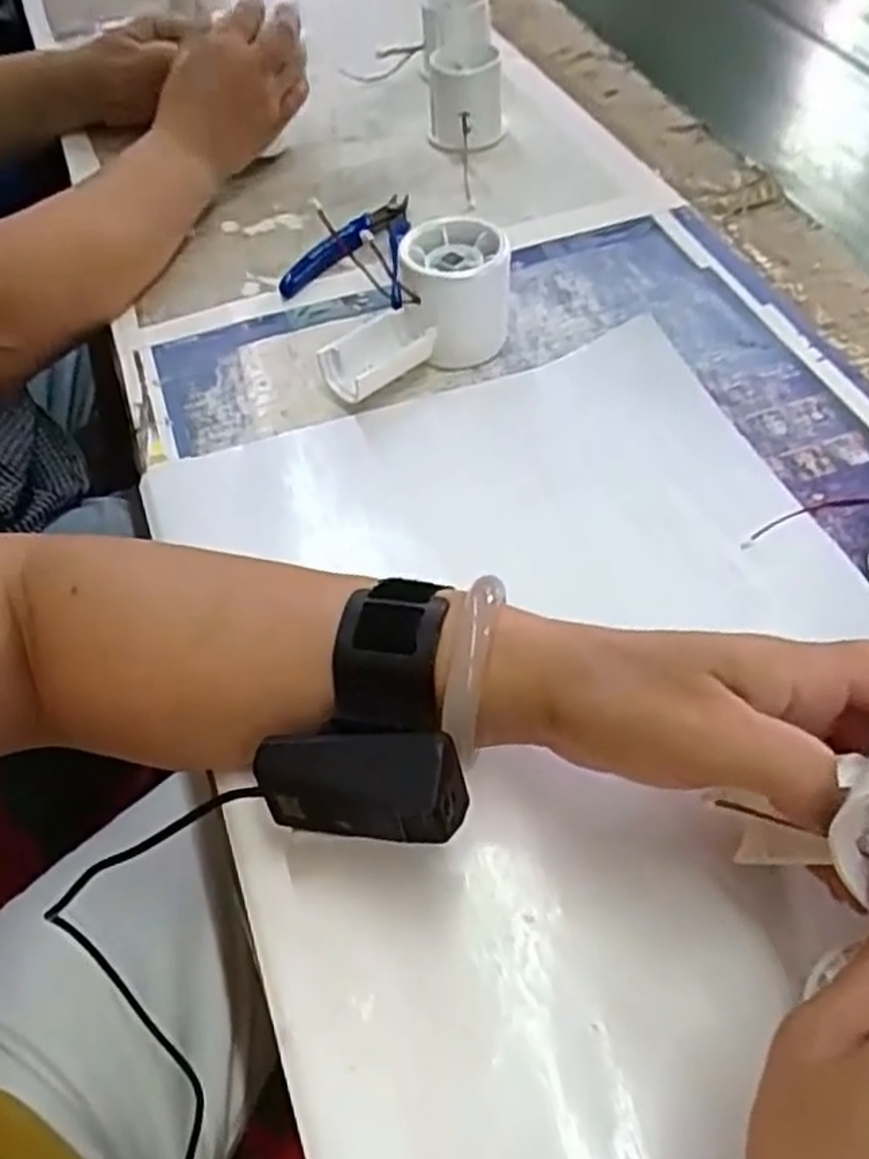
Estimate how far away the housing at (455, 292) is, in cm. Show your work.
Edges: (455, 215), (455, 370)
Physical size ≈ 8.4 cm
Size in the image = 370 − 215 = 155 px
Focal length ≈ 860 px
Distance = focal length × physical size / size in the image = 860 × 8.4 / 155 = 46.6 cm
